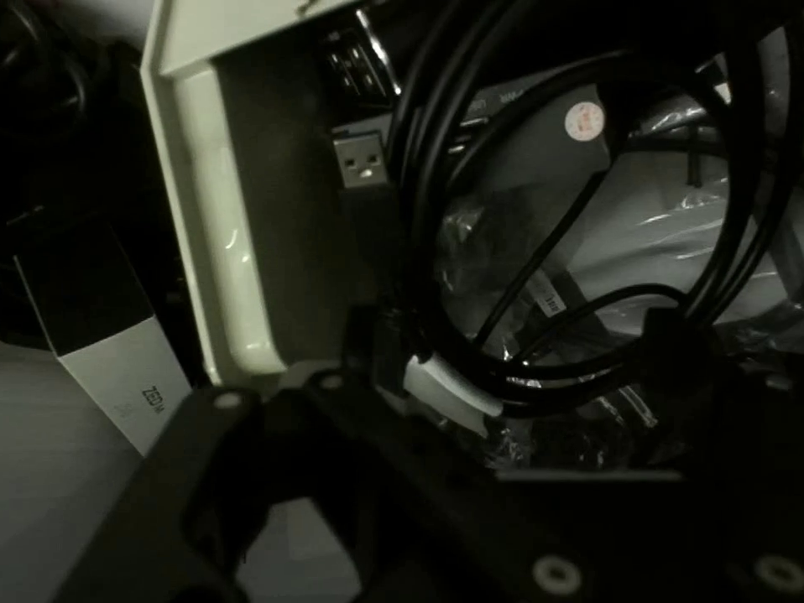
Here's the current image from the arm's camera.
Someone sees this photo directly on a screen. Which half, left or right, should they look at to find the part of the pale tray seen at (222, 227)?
Left.
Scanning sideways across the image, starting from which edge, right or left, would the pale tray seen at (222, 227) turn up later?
Right.
